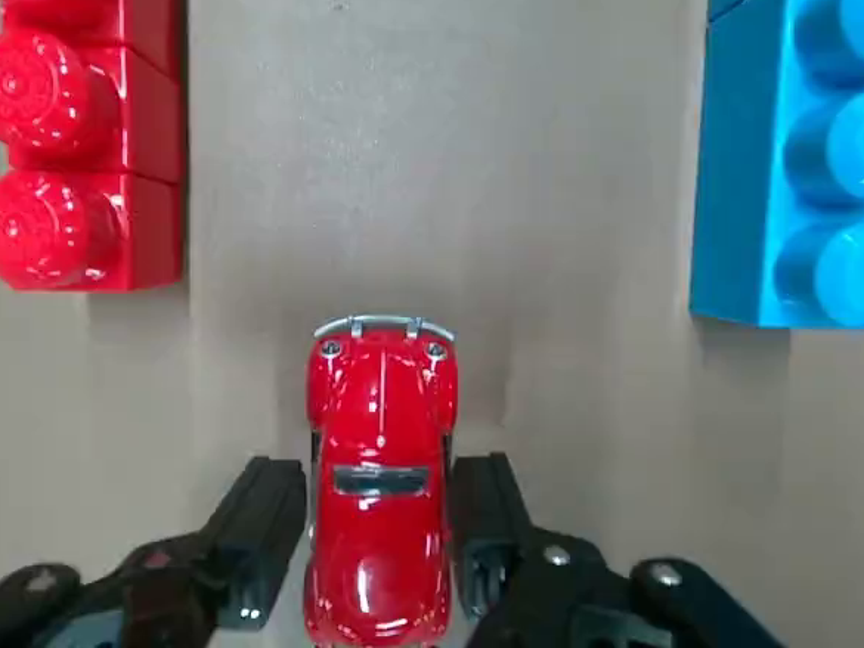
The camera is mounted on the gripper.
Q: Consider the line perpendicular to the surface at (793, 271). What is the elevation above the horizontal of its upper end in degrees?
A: 6
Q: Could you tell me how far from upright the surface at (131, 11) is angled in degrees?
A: 3
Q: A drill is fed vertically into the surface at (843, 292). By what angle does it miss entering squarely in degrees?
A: 21
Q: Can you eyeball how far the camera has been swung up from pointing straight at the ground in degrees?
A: 9
